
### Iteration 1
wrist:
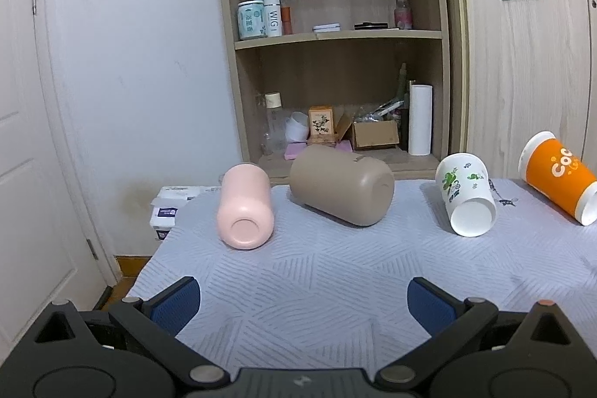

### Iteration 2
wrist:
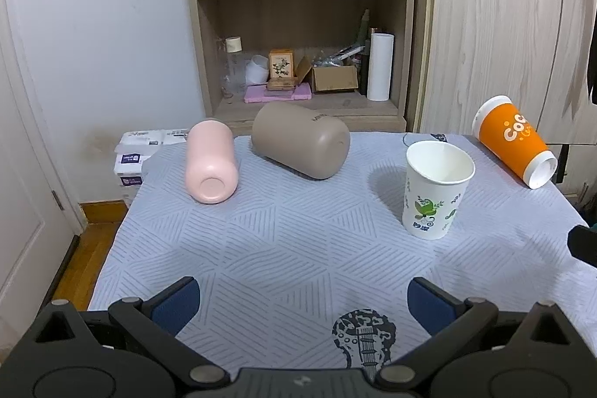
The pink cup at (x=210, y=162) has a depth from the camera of 332 mm.
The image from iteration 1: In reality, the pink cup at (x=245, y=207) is 55 mm wide.
